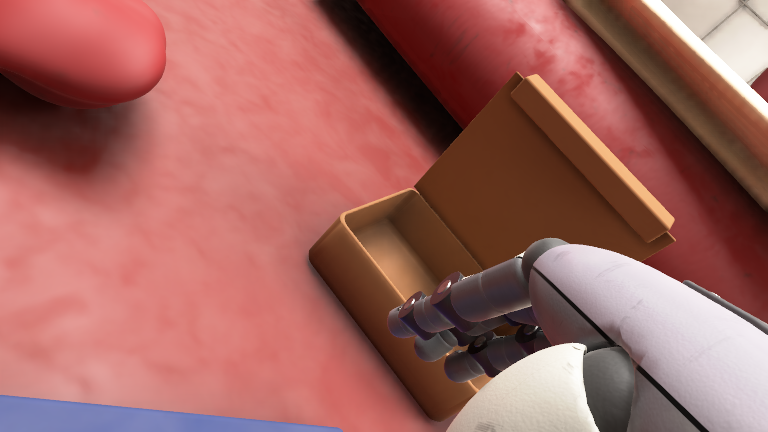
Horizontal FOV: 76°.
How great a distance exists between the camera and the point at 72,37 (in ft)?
0.889

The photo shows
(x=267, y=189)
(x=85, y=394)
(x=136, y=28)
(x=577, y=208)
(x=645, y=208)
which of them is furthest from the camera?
(x=267, y=189)

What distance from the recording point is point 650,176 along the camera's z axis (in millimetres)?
529

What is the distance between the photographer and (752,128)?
1.592 feet

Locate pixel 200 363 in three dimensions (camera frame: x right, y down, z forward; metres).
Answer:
(-0.102, 0.082, 0.276)

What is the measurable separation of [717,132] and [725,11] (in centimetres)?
241.2

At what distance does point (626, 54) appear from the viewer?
0.574m

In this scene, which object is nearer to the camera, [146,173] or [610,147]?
[146,173]

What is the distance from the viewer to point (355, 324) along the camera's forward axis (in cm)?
36.8

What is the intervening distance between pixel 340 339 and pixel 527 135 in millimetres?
203

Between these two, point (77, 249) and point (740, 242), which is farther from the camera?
point (740, 242)

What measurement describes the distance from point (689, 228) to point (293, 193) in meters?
0.411

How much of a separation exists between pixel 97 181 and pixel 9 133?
5.3 cm

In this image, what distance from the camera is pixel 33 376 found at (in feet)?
0.734

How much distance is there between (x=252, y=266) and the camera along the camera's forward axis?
0.342m

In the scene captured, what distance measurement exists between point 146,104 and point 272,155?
10.6 centimetres

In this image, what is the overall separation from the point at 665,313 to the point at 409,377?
29.5 cm

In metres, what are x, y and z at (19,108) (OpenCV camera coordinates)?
(-0.226, -0.067, 0.307)

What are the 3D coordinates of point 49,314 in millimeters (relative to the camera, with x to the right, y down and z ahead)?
(-165, 48, 244)

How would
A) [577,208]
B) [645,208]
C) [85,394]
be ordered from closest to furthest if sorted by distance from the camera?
[85,394]
[645,208]
[577,208]

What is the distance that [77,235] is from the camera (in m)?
0.278

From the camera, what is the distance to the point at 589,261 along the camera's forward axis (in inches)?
3.85

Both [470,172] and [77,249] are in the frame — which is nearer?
[77,249]
